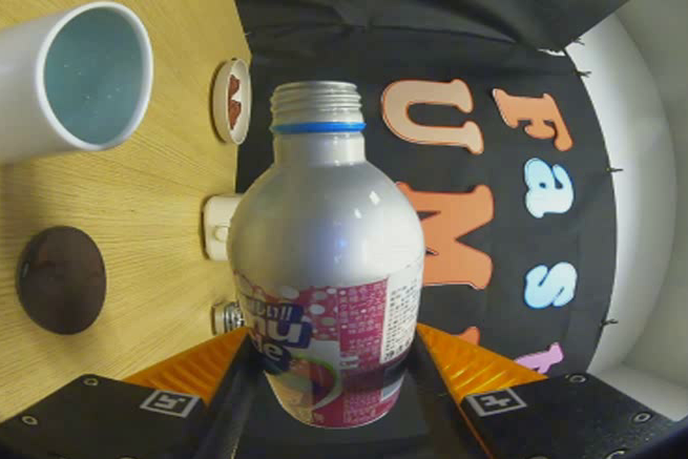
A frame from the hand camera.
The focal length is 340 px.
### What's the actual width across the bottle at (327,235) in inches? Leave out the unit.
2.4

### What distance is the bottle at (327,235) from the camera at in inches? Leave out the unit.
3.6

